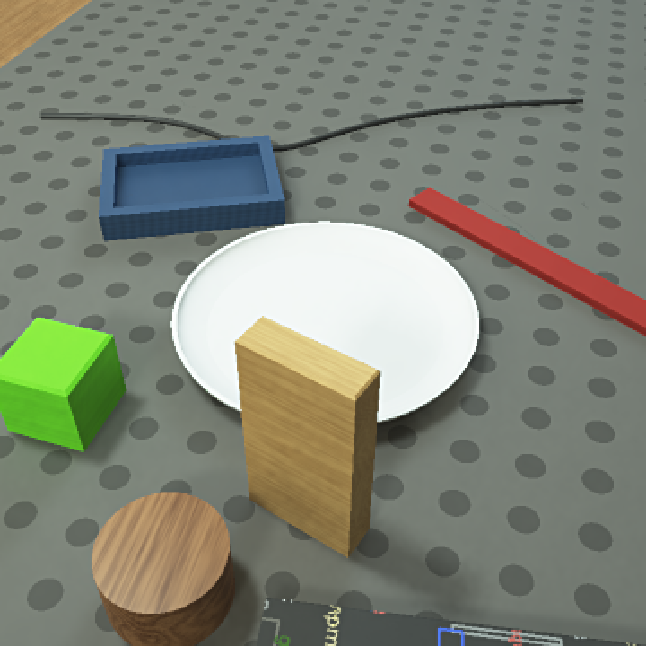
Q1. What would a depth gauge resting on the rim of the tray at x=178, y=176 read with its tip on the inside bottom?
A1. about 0.8 centimeters

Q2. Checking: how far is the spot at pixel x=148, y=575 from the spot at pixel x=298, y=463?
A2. about 5.6 centimeters

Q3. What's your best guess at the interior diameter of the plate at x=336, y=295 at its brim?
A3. about 12.9 centimeters

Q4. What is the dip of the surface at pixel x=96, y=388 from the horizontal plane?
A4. about 90 degrees

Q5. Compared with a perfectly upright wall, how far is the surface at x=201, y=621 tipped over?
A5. about 0 degrees

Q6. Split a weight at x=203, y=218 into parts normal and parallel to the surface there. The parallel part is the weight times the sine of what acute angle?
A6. about 90 degrees

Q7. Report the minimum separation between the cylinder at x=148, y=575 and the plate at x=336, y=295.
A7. about 4.9 centimeters

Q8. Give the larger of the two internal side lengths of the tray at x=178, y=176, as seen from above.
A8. about 7.8 centimeters

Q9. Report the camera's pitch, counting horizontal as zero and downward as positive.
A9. about 42 degrees

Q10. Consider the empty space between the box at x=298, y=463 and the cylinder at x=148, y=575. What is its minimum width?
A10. about 2.1 centimeters

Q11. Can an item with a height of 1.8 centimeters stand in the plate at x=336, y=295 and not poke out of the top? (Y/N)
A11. N

